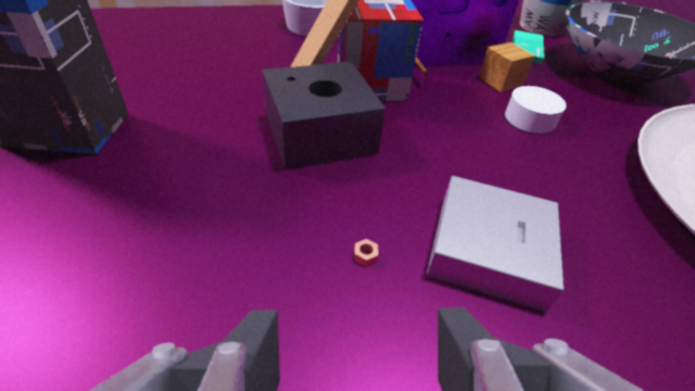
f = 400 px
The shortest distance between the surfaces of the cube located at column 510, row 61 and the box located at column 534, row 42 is 0.04 metres.
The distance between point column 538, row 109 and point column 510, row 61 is 0.06 metres.
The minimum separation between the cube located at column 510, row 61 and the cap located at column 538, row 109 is 0.03 metres.
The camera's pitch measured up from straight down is 46 deg.
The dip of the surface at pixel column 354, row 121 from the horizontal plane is 90 deg.
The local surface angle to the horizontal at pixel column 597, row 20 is 52 deg.
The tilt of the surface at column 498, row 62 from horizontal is 89 deg.
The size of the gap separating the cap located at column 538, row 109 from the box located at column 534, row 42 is 0.10 metres.
